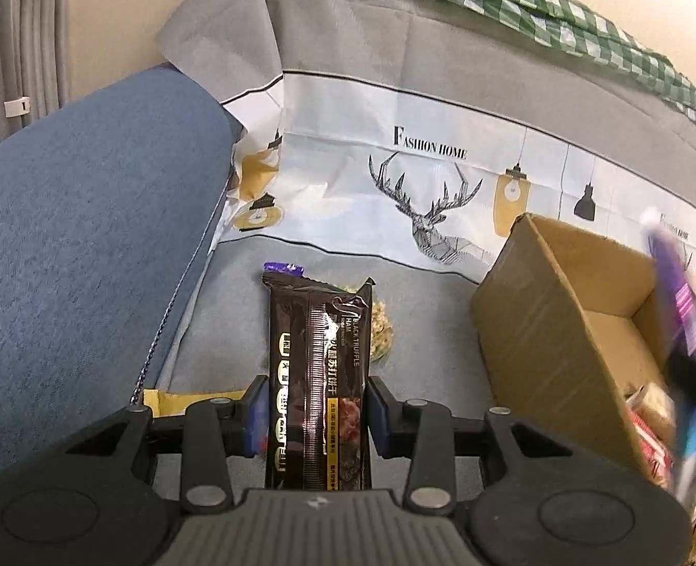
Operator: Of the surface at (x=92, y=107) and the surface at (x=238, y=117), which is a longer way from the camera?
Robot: the surface at (x=238, y=117)
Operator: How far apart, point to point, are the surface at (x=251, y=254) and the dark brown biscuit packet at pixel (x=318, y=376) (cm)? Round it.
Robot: around 29 centimeters
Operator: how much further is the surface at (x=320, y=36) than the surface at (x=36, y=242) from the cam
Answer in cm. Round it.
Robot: around 31 centimeters
